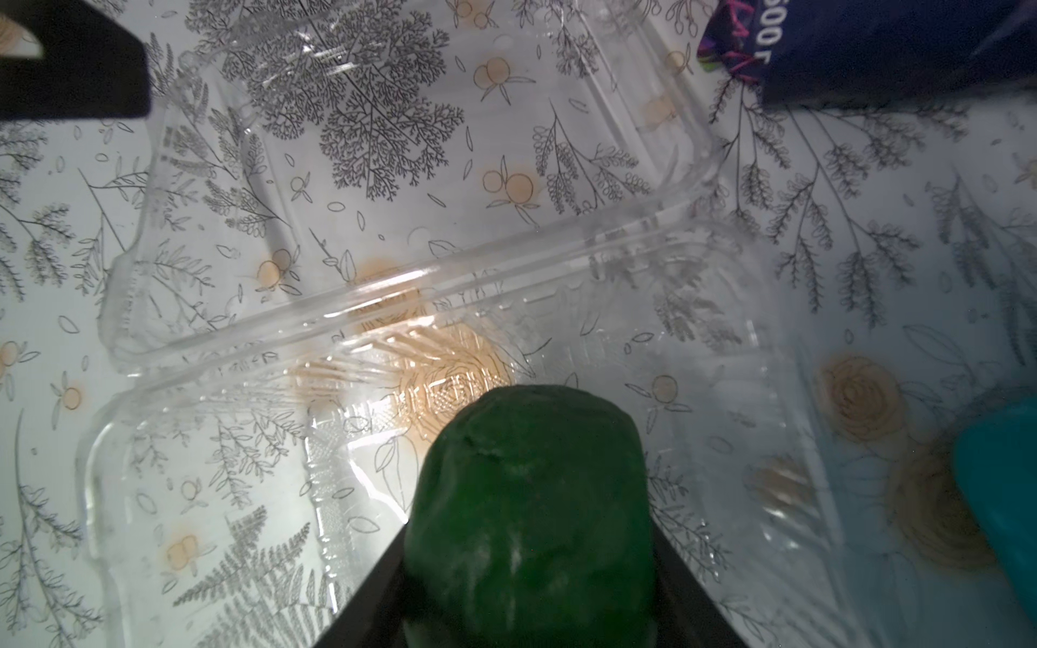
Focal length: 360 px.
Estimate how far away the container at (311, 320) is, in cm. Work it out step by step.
Real size ≈ 27.1 cm
Edges: (101, 322), (780, 323)
Apparent size = √((780 - 101)² + (323 - 322)²) = 679 px
Distance = focal length · real size / apparent size = 360 · 27.1 / 679 = 14.4 cm
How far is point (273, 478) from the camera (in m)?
0.141
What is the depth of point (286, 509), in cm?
13.9
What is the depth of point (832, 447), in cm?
12.4
